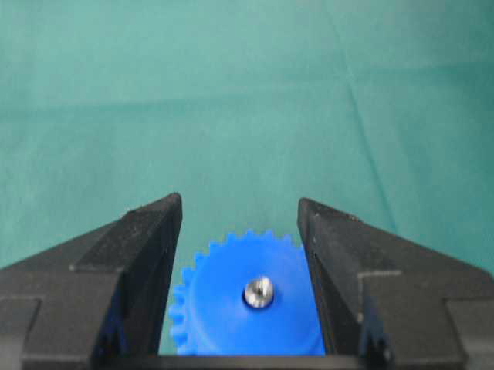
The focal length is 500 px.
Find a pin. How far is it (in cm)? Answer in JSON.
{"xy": [258, 291], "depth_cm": 21.2}
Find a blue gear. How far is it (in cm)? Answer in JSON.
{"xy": [232, 309], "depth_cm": 20.9}
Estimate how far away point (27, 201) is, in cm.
29.1
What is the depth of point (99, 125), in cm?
32.0
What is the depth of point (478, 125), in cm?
31.5
